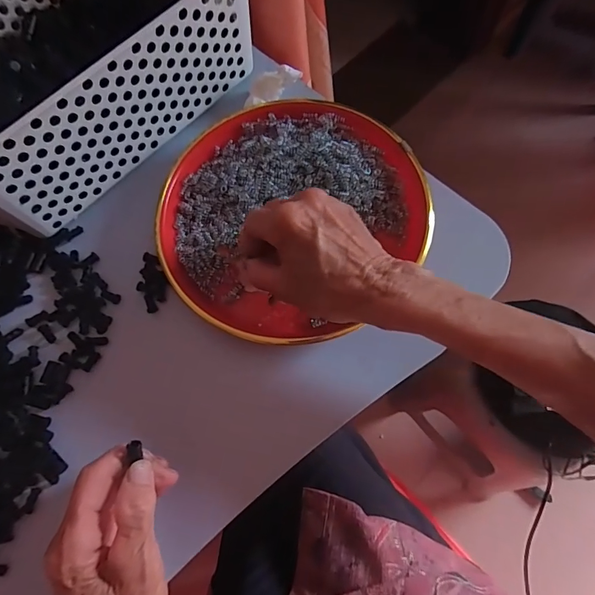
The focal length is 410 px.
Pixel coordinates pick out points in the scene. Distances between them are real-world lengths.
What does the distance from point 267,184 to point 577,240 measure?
50.26 inches

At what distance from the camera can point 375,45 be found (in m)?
1.55

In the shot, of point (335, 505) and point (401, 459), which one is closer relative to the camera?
point (335, 505)

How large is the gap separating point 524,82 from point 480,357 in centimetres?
168.5

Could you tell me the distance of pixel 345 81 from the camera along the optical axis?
5.420ft

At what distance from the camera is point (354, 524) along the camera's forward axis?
15.78 inches

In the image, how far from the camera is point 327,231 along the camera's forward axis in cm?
25.6

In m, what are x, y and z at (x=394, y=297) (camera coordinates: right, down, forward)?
(0.057, 0.000, 0.243)

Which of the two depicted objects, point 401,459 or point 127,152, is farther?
point 401,459

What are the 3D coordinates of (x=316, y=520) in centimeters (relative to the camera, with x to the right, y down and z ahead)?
(1.9, 22.4, 41.4)

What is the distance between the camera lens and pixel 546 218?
1314 mm

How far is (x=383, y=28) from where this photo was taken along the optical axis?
4.953 feet

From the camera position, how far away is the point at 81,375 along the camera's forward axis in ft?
1.07

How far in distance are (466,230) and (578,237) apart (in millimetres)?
1168

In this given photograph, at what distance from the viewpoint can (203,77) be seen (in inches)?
14.56

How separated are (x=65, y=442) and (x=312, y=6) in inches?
22.74

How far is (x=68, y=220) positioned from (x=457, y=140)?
132.4cm

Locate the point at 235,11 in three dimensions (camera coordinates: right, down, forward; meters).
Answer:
(-0.051, -0.237, 0.341)

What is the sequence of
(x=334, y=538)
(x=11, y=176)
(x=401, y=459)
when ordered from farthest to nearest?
1. (x=401, y=459)
2. (x=334, y=538)
3. (x=11, y=176)

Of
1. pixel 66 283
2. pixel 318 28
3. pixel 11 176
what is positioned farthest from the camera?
pixel 318 28

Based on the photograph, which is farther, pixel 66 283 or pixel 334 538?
pixel 334 538

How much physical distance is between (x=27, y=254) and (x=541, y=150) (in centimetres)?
142.1

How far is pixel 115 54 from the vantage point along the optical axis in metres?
0.29
